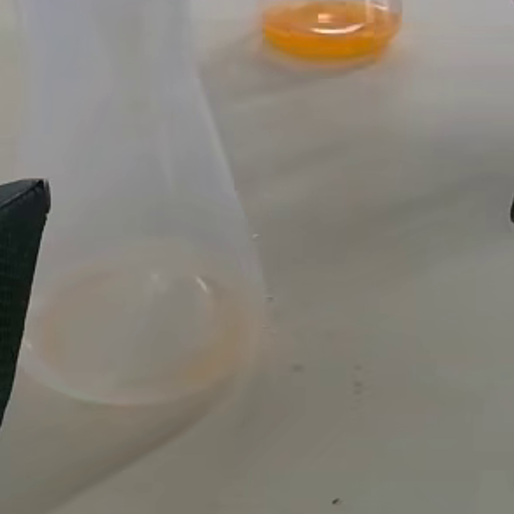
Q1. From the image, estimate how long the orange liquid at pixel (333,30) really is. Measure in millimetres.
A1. 85 mm

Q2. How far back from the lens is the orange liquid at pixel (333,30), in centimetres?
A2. 42.4 cm

